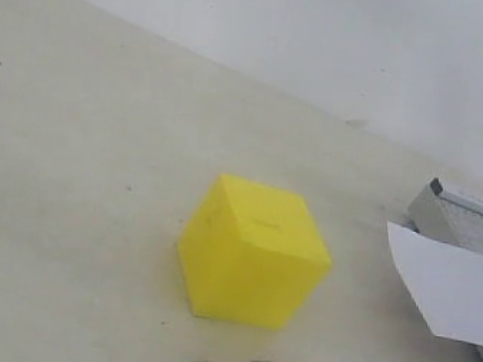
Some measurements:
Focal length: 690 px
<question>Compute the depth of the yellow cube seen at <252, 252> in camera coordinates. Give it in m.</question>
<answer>About 0.366m from the camera.</answer>
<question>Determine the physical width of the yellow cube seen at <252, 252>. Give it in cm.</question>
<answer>My estimate is 9.0cm.</answer>
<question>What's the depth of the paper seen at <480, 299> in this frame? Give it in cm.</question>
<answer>Close to 50.5cm.</answer>
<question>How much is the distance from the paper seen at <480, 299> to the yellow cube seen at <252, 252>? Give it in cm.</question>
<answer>I get 22.3cm.</answer>
